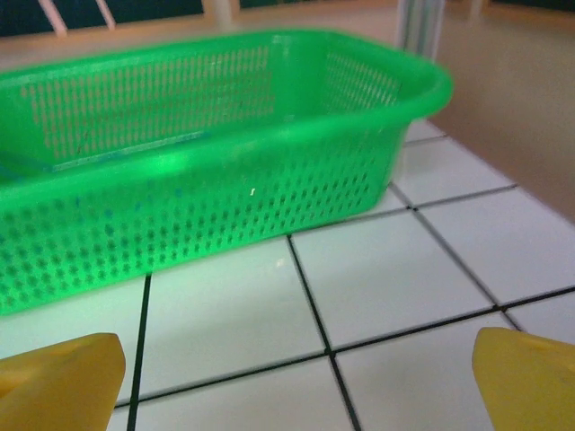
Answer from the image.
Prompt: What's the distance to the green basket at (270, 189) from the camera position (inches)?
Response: About 8.2 inches.

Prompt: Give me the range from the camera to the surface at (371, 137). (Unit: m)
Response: About 0.210 meters.

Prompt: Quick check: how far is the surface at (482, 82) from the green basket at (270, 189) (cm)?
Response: About 32.1 centimeters.

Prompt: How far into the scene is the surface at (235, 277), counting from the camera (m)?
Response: About 0.232 meters.

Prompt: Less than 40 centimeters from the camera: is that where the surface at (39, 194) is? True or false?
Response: True.

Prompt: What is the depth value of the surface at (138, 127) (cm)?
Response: About 37.4 centimeters.

